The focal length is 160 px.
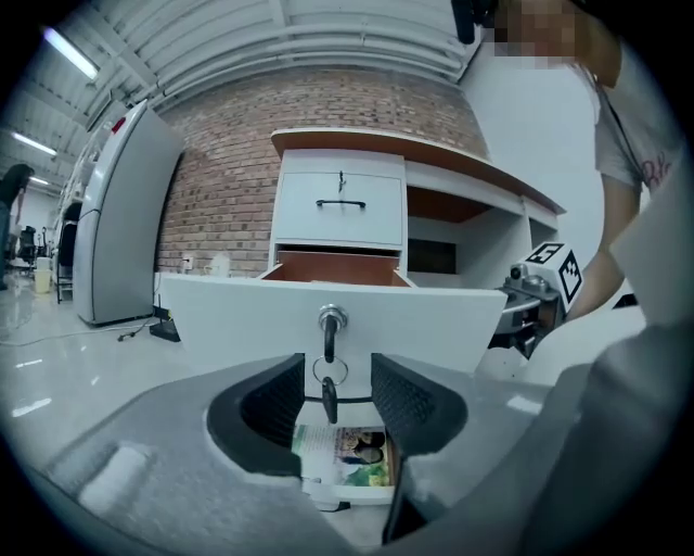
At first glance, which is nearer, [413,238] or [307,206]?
[307,206]

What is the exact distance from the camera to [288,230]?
372 mm

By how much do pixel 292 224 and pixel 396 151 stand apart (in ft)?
1.10

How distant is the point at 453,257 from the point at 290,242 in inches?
35.83

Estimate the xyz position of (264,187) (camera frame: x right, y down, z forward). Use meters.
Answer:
(-0.495, -0.554, 0.925)

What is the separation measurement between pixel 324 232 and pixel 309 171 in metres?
0.17

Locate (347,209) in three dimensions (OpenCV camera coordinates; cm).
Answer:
(1.4, -15.4, 37.6)

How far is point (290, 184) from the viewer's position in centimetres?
37.5

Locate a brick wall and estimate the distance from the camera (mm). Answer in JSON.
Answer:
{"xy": [228, 163], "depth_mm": 927}

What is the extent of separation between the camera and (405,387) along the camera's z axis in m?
0.08

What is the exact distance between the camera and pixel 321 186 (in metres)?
0.38

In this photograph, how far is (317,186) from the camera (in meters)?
0.38

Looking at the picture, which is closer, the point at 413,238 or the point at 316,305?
the point at 316,305

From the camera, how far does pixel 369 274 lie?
38.1cm

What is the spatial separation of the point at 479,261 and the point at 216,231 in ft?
5.03

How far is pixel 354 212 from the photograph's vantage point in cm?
37.6

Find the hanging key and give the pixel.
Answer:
(329, 396)

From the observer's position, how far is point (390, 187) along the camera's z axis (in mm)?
379

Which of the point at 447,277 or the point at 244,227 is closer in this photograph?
the point at 447,277
